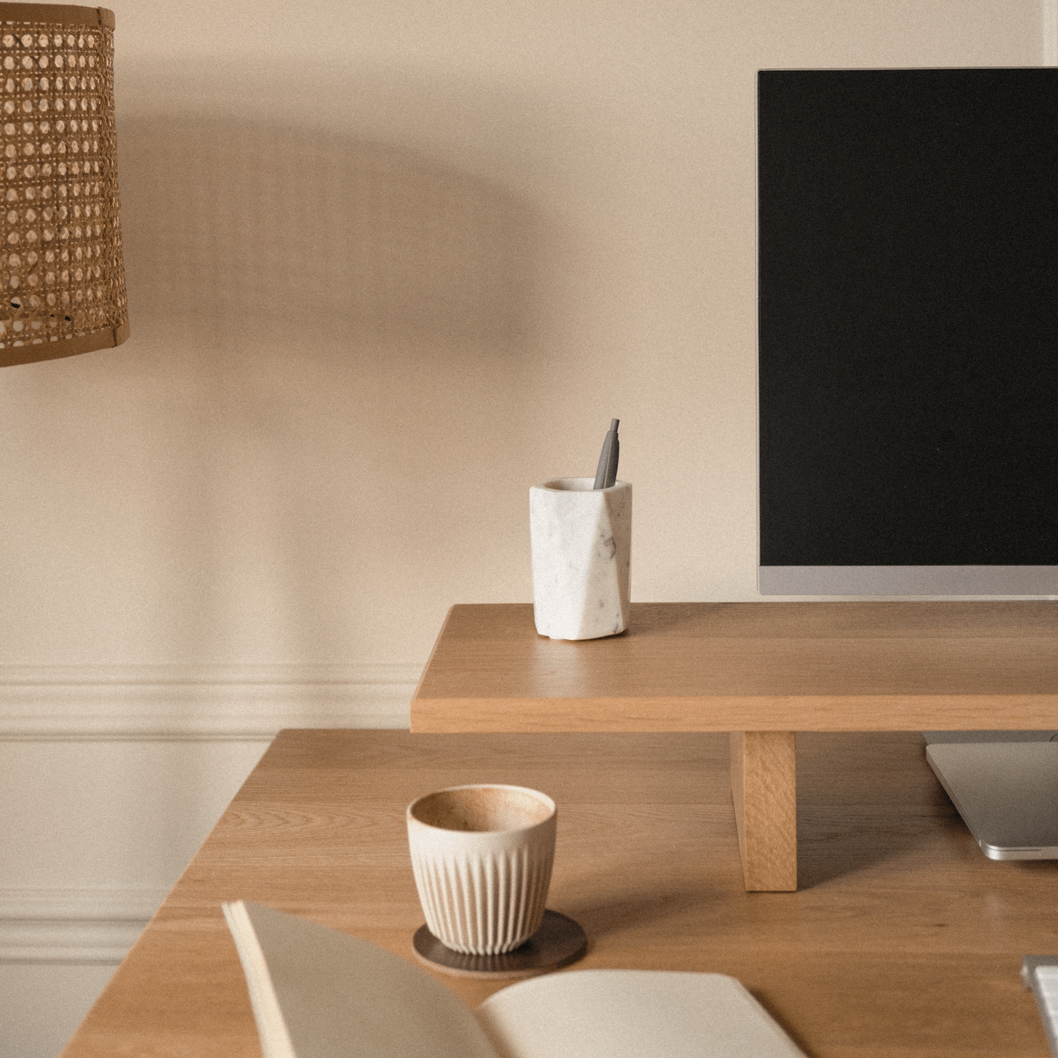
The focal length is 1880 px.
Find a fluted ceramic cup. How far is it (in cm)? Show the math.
Position in the image: (481, 864)
Edge pixels: (481, 785), (483, 954)
Size in the image = √((483 - 481)² + (954 - 785)²) = 169 px
Physical size ≈ 9.6 cm
Distance = focal length · physical size / size in the image = 1880 · 9.6 / 169 = 106.8 cm
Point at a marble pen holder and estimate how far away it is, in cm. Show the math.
Position in the image: (580, 558)
Edge pixels: (580, 477), (580, 638)
Size in the image = 638 - 477 = 161 px
Physical size ≈ 10.4 cm
Distance = focal length · physical size / size in the image = 1880 · 10.4 / 161 = 121.4 cm
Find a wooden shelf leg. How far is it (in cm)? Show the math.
Position in the image: (765, 807)
Edge pixels: (761, 731), (774, 892)
Size in the image = √((774 - 761)² + (892 - 731)²) = 162 px
Physical size ≈ 9.9 cm
Distance = focal length · physical size / size in the image = 1880 · 9.9 / 162 = 114.9 cm
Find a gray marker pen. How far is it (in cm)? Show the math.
Position in the image: (608, 458)
Edge pixels: (603, 488), (615, 419)
Size in the image = √((615 - 603)² + (488 - 419)²) = 70 px
Physical size ≈ 4.6 cm
Distance = focal length · physical size / size in the image = 1880 · 4.6 / 70 = 123.5 cm
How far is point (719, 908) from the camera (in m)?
1.135
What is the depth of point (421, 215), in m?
1.490
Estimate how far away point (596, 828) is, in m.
1.250
